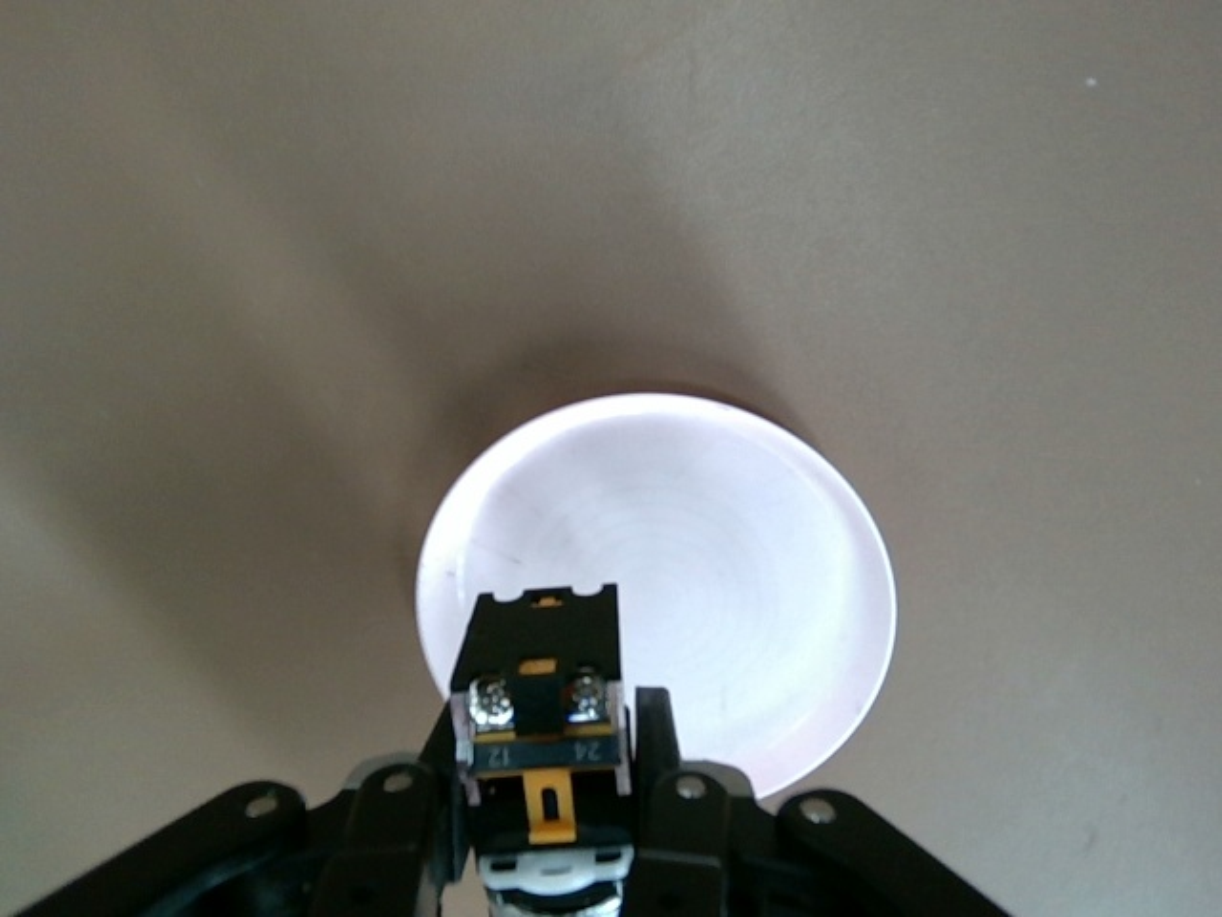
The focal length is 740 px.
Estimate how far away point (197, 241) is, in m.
0.273
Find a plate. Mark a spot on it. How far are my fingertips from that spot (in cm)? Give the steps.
Where the fingertips would meet: pixel (567, 730), depth: about 16.4 cm
Plate: pixel (745, 554), depth: about 28.6 cm
Ahead = object depth - fingertip depth = 28.6 - 16.4 = 12.2 cm
Right of the fingertips: about 6.1 cm
Down from the fingertips: about -2.4 cm
Straight-line distance = sqrt(ahead^2 + right^2 + down^2) = sqrt(12.2^2 + 6.1^2 + (-2.4)^2) = 13.8 cm
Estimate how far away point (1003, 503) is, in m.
0.279
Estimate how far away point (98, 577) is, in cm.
32.2
